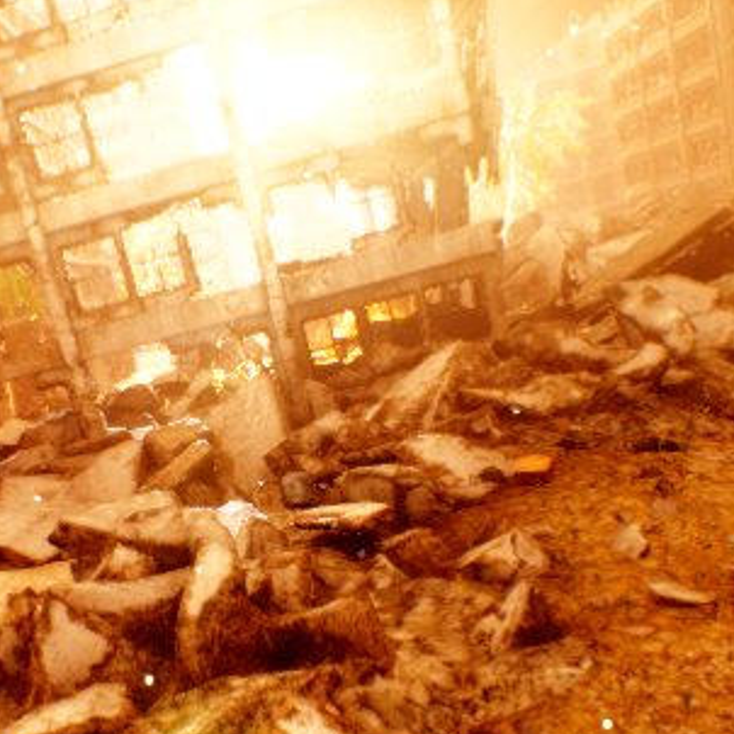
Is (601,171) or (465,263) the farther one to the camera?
(601,171)

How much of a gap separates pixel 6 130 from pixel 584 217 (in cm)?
2560

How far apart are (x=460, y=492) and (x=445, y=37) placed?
1161 centimetres

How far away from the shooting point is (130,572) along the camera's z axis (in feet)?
24.7

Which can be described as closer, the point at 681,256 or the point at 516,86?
the point at 681,256

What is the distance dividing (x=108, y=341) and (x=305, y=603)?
11.8 meters

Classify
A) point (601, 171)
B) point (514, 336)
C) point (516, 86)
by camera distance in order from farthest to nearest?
point (601, 171) > point (516, 86) > point (514, 336)

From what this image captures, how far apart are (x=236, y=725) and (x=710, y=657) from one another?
3.60 meters

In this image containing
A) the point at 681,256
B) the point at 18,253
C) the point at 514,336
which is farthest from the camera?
the point at 681,256

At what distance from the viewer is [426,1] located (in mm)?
19784

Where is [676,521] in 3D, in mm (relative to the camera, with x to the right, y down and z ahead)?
(3153, 1680, 8727)

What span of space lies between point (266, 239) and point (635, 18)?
52994 mm

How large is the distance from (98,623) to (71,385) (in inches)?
481

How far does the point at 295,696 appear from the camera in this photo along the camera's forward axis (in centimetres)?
575

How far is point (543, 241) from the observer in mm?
31774

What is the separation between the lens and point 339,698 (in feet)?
19.5

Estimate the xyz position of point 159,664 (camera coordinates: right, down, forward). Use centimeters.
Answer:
(-196, 282, 685)

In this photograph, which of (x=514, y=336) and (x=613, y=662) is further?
(x=514, y=336)

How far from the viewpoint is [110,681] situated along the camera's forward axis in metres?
6.42

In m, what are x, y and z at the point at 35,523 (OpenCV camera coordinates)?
(-6.76, 3.19, 14.68)

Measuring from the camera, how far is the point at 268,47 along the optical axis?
70.7ft

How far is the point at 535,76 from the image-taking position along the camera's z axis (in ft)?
262

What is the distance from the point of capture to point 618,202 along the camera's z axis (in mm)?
80920
